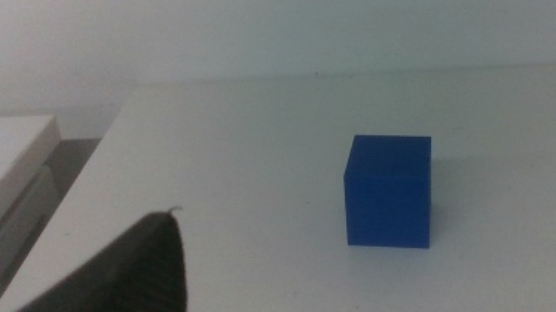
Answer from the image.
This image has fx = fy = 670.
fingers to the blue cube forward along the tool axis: 245 mm
